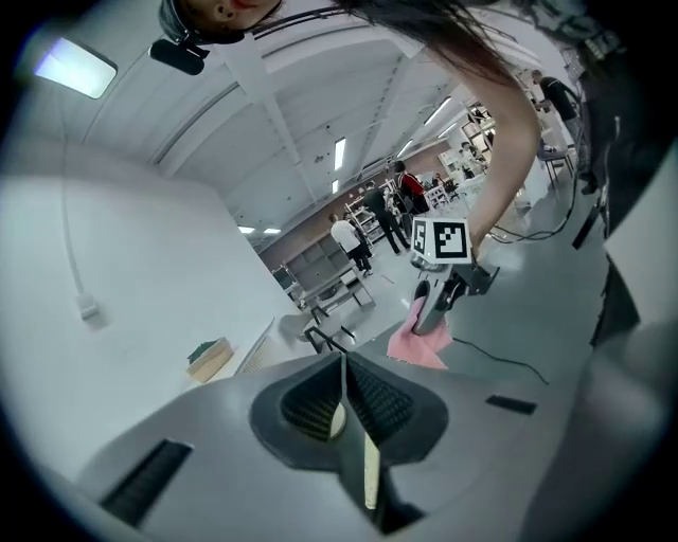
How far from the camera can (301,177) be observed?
331.0 cm

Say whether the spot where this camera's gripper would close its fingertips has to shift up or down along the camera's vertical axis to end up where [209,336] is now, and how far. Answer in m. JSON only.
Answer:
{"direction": "down", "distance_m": 0.366}

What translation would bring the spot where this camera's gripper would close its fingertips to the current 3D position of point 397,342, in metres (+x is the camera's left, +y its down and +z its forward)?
(-0.092, 0.067, 0.144)

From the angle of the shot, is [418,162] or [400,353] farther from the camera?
[418,162]

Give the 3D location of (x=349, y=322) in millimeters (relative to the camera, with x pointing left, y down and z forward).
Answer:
(-143, 766, 2394)

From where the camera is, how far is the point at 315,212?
4.451 metres

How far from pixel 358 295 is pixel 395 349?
221.5cm

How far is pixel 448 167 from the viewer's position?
429.2cm

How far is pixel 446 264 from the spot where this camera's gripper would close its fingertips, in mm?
188

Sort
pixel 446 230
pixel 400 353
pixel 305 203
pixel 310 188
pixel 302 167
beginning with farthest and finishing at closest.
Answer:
1. pixel 305 203
2. pixel 310 188
3. pixel 302 167
4. pixel 400 353
5. pixel 446 230

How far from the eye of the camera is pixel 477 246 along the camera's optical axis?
8.47 inches

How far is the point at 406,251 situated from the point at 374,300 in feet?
5.521

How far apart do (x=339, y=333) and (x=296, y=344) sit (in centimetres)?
72.4

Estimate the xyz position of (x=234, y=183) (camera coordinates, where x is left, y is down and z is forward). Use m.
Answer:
(1.739, -1.481, 2.163)

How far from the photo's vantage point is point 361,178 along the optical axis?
4469 mm

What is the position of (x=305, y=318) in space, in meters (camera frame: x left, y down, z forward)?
(0.399, 0.533, 1.809)

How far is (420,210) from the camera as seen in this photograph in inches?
88.88

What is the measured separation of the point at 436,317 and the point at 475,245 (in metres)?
0.136

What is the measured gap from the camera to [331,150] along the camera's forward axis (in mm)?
2953

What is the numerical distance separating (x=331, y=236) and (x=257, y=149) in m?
1.721

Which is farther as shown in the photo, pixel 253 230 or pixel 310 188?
pixel 310 188

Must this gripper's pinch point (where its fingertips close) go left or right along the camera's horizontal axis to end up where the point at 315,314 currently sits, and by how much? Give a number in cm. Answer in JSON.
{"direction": "left", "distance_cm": 30.7}

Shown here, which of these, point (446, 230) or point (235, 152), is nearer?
point (446, 230)

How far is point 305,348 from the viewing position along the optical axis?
1.763 metres

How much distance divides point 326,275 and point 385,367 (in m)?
2.450

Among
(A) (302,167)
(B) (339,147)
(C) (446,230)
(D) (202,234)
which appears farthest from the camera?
(A) (302,167)

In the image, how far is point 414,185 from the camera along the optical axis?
6.660ft
